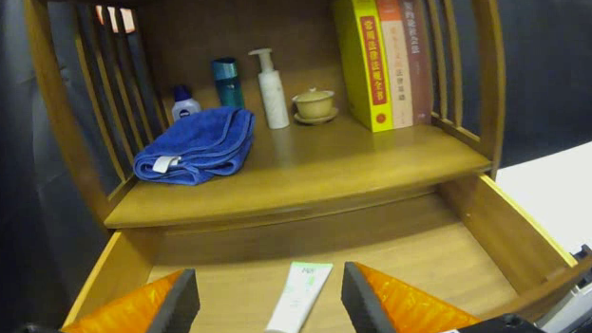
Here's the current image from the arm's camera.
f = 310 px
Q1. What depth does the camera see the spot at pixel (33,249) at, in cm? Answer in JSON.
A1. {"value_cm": 67.3}

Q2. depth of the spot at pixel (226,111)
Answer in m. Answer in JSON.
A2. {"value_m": 0.523}

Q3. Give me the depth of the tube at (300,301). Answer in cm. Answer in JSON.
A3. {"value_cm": 33.9}

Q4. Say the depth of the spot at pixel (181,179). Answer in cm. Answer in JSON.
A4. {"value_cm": 46.1}

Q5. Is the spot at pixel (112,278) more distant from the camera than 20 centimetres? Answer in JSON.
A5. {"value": true}

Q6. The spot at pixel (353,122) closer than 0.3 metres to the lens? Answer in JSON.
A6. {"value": false}

